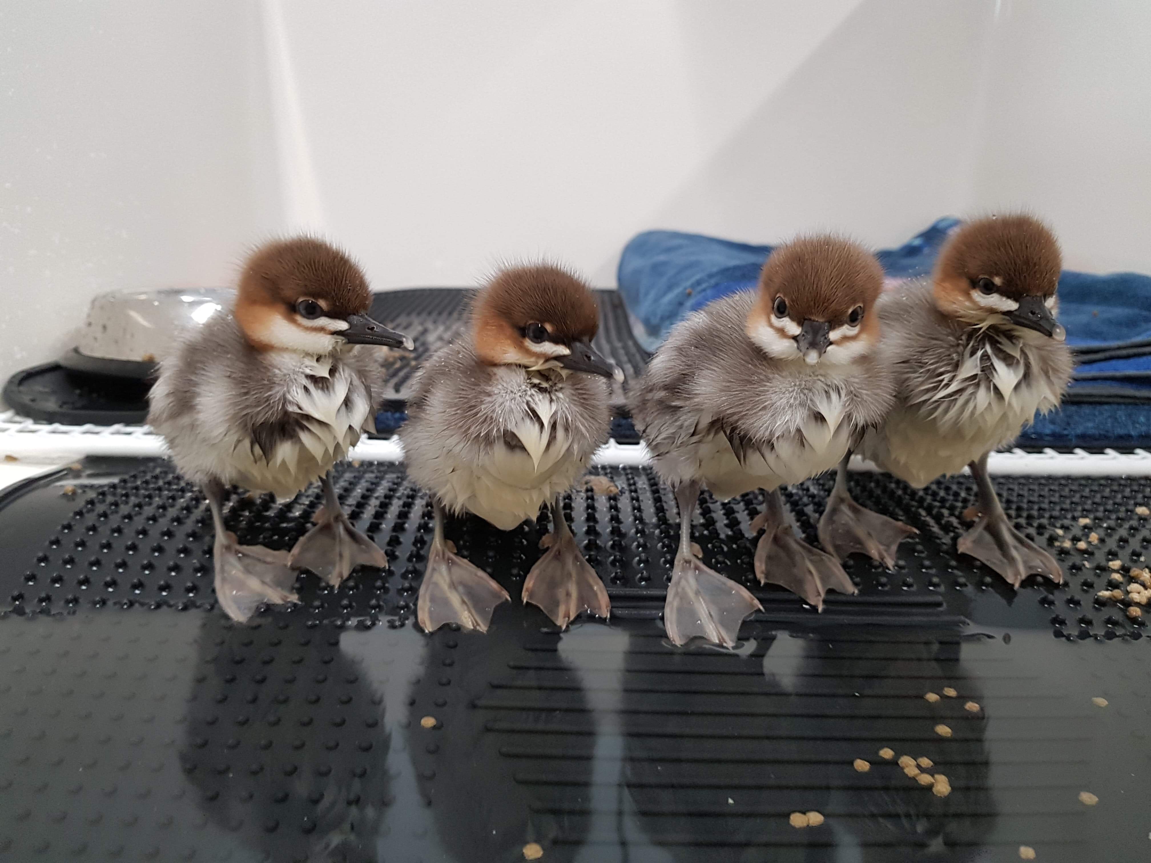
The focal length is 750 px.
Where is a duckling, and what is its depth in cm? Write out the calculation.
Position in the image: (766, 418)
Opposite edges: (690, 639), (821, 235)
Apparent span = √((821 − 690)² + (639 − 235)²) = 425 px
True span ≈ 13.0 cm
Distance = focal length × true span ÷ apparent span = 750 × 13.0 ÷ 425 = 22.9 cm
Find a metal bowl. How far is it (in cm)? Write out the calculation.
Position in the image: (140, 329)
Opposite edges: (60, 364), (233, 290)
Apparent span = √((233 − 60)² + (364 − 290)²) = 188 px
True span ≈ 9.9 cm
Distance = focal length × true span ÷ apparent span = 750 × 9.9 ÷ 188 = 39.5 cm
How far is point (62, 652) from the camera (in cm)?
23.4
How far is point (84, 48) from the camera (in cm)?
40.6
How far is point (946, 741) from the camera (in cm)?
21.3
